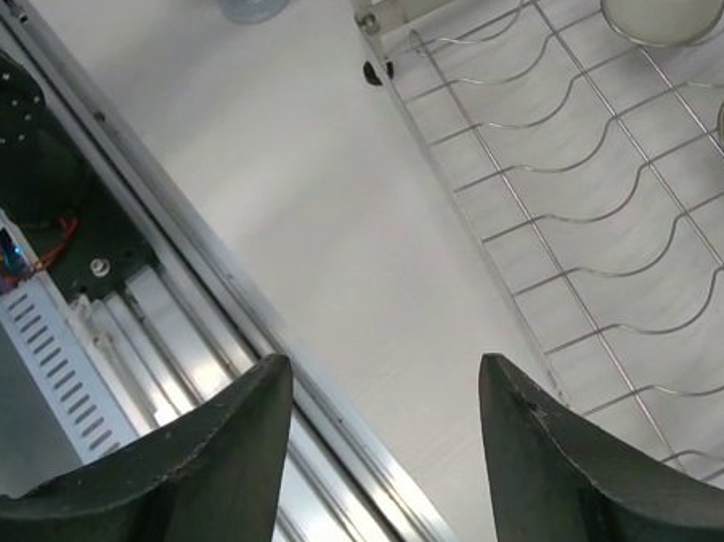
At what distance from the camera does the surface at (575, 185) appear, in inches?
Around 16.6 inches.

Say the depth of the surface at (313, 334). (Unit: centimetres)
Around 42.3 centimetres.

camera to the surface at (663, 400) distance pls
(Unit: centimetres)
Around 36.0 centimetres.

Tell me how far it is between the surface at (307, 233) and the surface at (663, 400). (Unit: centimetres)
Around 25.7 centimetres.

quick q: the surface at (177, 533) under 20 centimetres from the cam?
Yes.

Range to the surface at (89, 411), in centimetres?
Around 43.3 centimetres.

